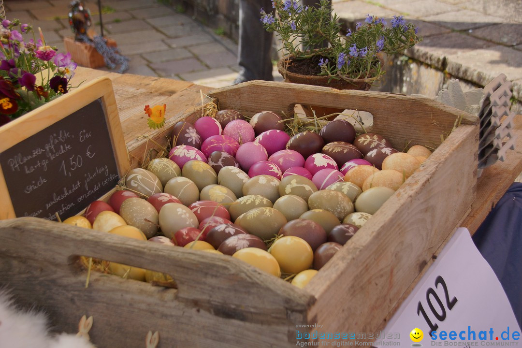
Need depth of the dyed egg at (262, 222) from the camera.
928 millimeters
Which is farther out, the dark brown egg at (341, 152) or the yellow egg at (259, 260)?
The dark brown egg
I'd like to know which is nearer the camera: the beige egg at (331, 203) or the pink egg at (219, 145).
The beige egg
